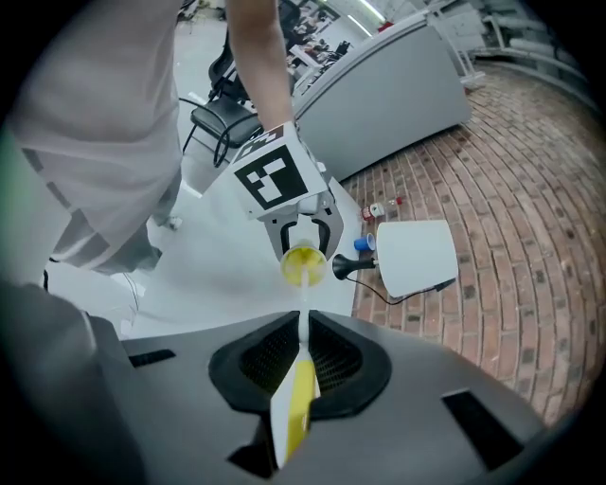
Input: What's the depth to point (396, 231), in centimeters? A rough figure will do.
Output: Around 31 centimeters
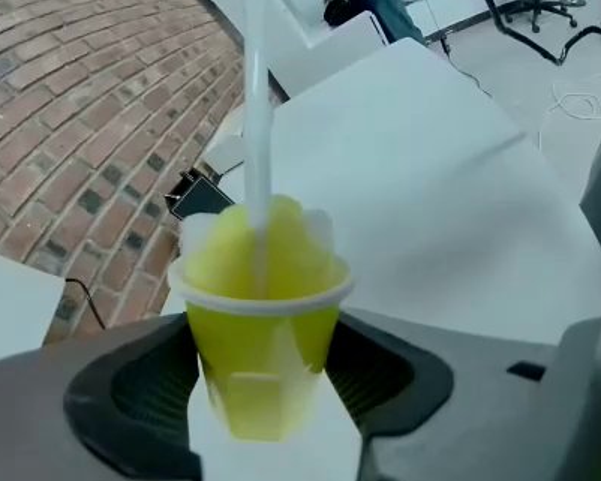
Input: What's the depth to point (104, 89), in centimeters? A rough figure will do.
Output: Around 32 centimeters
